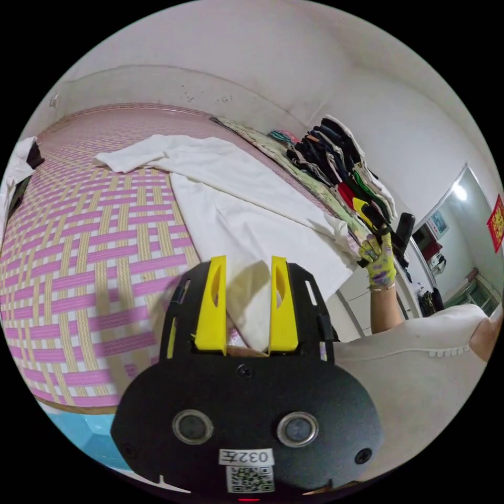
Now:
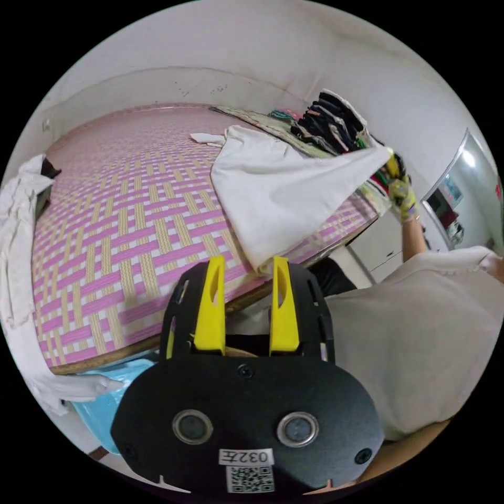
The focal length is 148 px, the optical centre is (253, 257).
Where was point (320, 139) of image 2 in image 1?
[315, 167]
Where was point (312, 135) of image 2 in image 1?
[307, 162]
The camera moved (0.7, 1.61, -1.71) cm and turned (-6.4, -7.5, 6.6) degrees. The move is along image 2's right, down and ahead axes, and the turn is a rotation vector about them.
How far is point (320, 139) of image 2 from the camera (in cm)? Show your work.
Same point in image 1: (315, 167)
Lens distortion: too large to triangulate
Depth by eye ~ 75.1 cm
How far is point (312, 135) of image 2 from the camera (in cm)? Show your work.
Same point in image 1: (307, 162)
Lens distortion: too large to triangulate
Depth by eye ~ 74.9 cm
